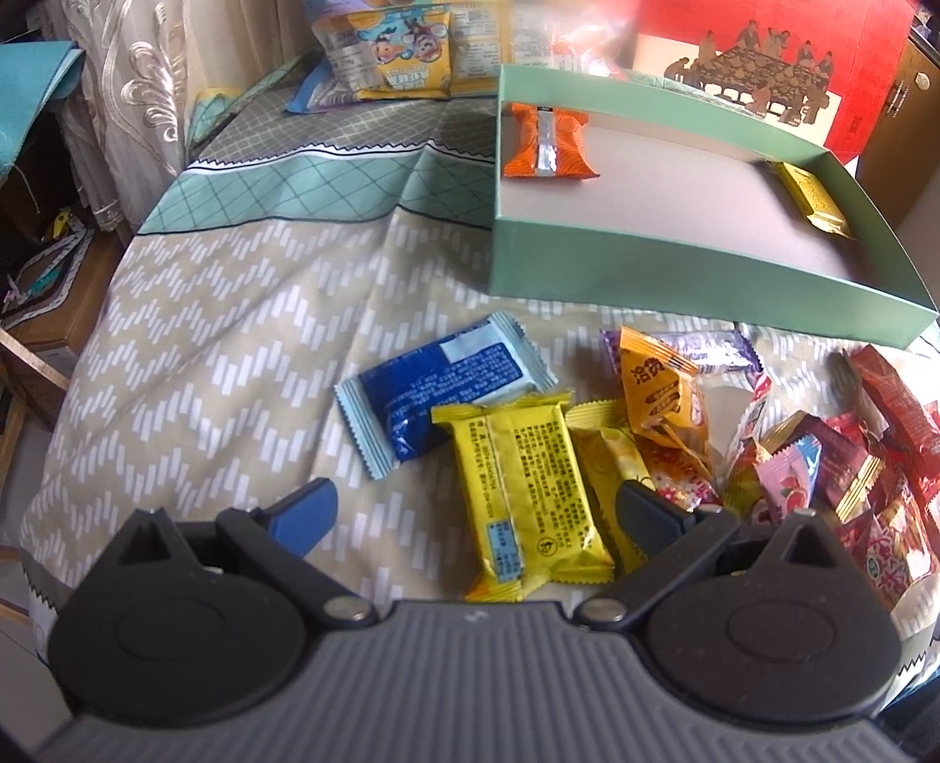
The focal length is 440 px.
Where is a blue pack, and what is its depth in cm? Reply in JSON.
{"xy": [487, 364], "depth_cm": 21.2}
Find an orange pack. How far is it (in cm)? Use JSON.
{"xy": [550, 133], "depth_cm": 30.5}
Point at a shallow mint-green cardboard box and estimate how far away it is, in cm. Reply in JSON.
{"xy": [566, 263], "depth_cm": 22.1}
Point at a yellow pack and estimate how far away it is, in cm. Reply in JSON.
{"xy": [536, 533], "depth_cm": 16.7}
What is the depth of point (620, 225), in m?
0.285
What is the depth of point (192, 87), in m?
0.362
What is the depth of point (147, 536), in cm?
7.3
